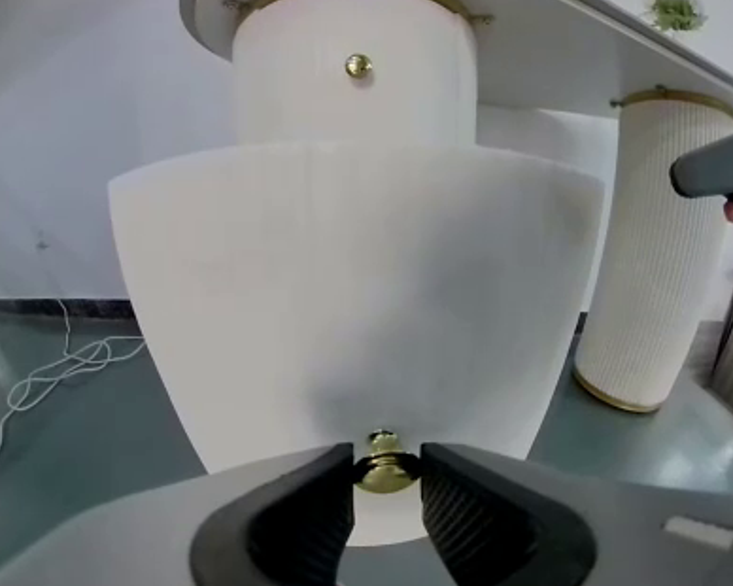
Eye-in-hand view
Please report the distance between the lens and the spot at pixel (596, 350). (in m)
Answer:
The camera is 0.590m from the spot at pixel (596, 350).
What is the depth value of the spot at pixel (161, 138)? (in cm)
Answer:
82.9cm or so.
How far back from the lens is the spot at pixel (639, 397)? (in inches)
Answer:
The spot at pixel (639, 397) sits about 19.6in away.
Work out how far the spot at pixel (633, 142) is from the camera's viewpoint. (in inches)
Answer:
Close to 17.8in.
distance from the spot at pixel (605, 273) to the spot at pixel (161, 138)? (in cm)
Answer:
140.9cm or so.
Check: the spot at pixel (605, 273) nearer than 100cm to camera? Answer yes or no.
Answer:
Yes
